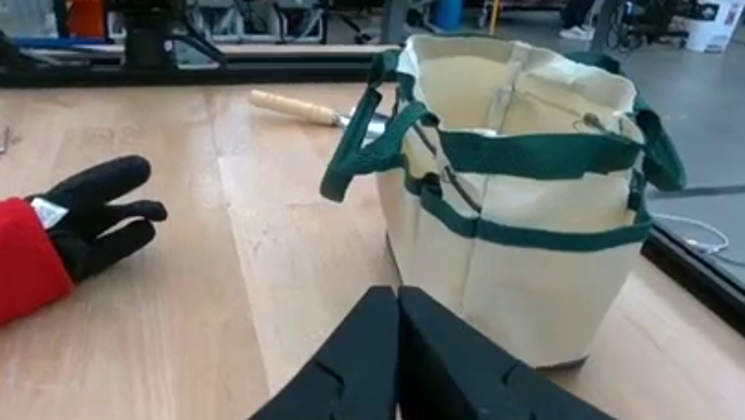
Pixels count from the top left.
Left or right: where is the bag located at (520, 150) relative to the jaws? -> right
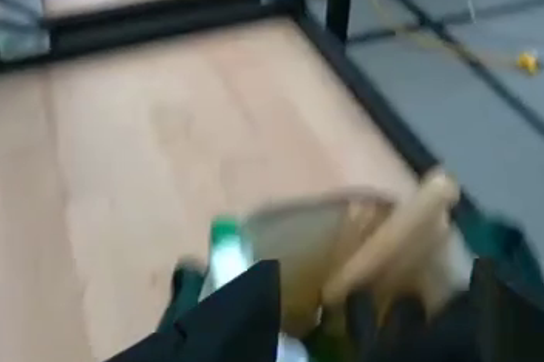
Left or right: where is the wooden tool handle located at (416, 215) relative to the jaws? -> right
